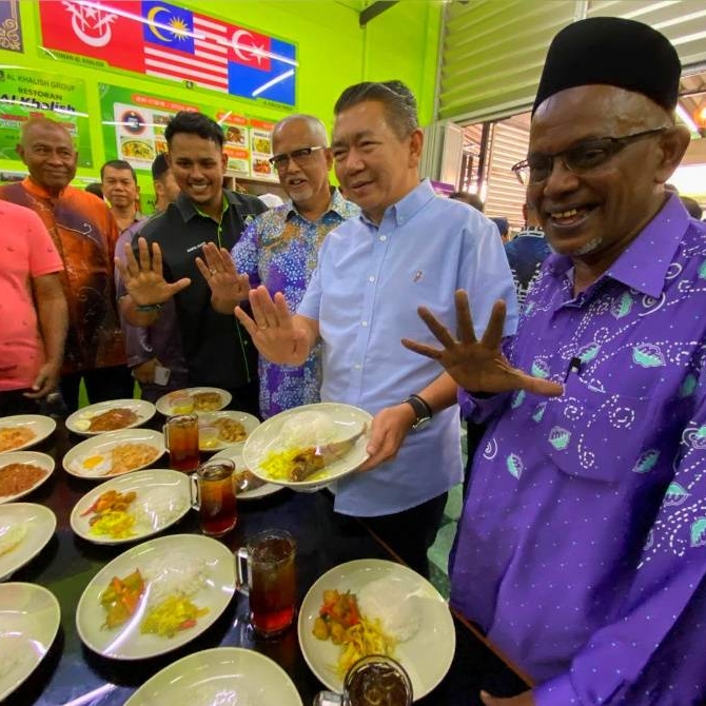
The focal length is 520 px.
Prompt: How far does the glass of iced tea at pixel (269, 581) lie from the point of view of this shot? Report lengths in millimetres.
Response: 601 mm

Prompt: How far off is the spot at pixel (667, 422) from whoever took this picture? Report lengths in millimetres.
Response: 551 mm

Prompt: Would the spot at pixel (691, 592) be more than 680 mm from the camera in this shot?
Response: No

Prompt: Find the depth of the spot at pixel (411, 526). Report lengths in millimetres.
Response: 977 mm

